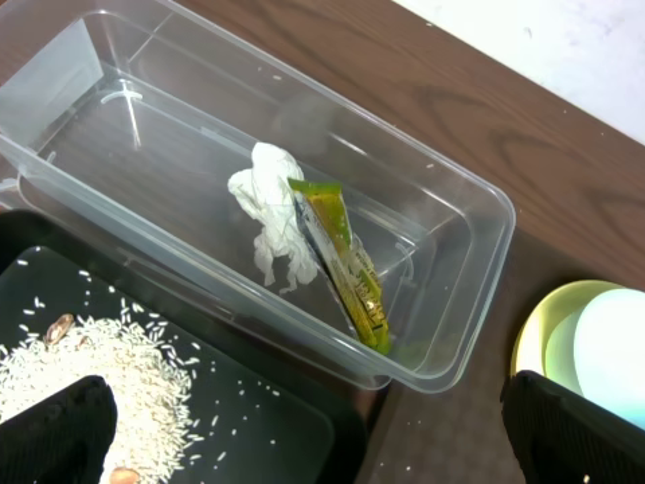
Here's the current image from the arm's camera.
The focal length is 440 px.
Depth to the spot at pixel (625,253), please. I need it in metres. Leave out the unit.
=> 0.421
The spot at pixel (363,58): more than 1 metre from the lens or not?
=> no
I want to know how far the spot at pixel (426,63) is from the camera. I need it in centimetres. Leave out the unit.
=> 45.2
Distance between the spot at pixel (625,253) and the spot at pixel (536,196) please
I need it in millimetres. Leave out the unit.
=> 99
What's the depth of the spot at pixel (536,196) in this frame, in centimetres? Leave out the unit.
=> 42.1
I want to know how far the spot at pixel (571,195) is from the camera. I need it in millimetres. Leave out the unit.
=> 432
